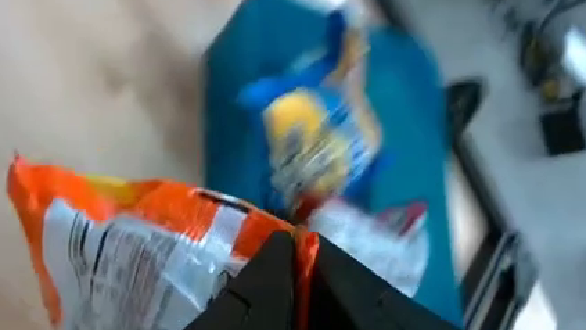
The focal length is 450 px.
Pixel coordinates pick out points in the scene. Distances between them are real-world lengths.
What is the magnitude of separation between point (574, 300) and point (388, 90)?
2918 millimetres

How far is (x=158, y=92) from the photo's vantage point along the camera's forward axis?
0.289 m

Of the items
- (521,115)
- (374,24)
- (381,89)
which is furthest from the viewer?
(521,115)

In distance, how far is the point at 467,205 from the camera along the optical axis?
0.501 metres

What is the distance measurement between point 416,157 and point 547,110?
2960 millimetres

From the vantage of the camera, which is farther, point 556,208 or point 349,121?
point 556,208

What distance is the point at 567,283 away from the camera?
2.695 metres

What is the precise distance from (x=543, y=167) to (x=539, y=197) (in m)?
0.223

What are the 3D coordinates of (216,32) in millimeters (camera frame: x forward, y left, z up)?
(328, 56, 96)

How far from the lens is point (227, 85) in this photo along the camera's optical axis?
273 millimetres

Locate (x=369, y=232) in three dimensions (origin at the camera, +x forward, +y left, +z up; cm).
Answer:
(30.3, -5.0, -4.5)

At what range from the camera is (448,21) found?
2.368 meters

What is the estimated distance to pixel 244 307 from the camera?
2.66 inches

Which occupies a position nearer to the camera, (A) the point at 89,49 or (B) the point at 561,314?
(A) the point at 89,49

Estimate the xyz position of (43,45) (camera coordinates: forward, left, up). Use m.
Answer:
(0.248, 0.141, 0.068)

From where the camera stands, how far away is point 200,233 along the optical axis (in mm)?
109

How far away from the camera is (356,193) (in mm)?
317

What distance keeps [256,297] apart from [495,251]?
1.579 feet

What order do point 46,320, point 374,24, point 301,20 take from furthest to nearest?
point 374,24 → point 301,20 → point 46,320

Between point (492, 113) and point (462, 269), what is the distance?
7.331 ft

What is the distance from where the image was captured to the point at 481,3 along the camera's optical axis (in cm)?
264.0

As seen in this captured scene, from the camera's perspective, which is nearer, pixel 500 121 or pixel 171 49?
pixel 171 49

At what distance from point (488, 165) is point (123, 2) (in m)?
2.354
